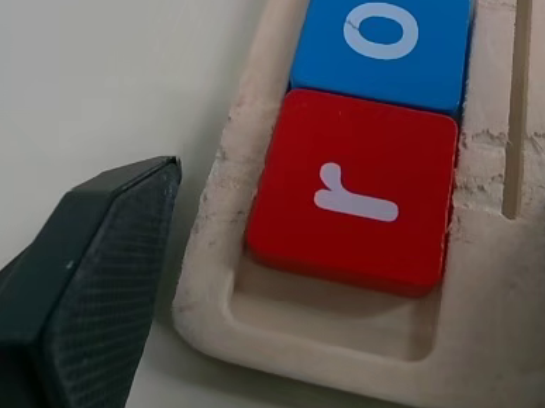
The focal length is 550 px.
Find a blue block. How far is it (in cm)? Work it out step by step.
Location: (383, 31)
Edge pixels: (304, 21), (467, 49)
Size in pixels = √((467 − 304)² + (49 − 21)²) = 165 px
Actual size ≈ 3.1 cm
Distance from the camera = focal length × actual size ÷ size in pixels = 550 × 3.1 ÷ 165 = 10.3 cm
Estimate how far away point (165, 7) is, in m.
0.130
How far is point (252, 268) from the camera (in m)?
0.089
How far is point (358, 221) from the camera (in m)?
0.086
